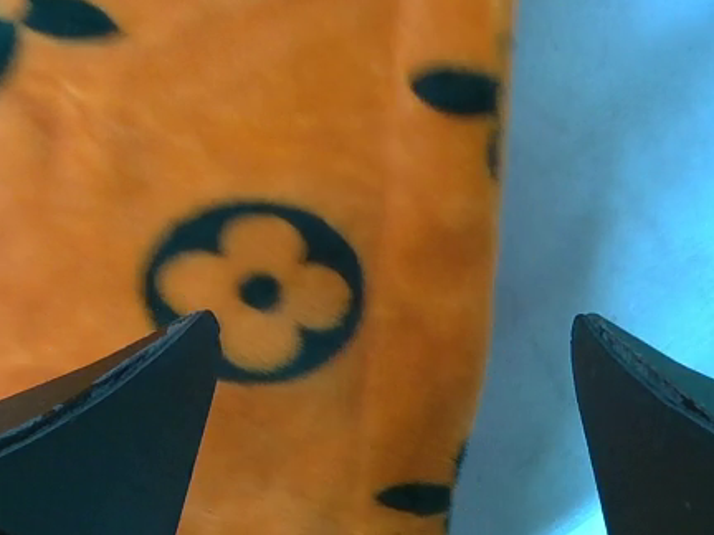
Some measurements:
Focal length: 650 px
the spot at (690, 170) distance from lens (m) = 0.33
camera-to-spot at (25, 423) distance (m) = 0.09
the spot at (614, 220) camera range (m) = 0.34
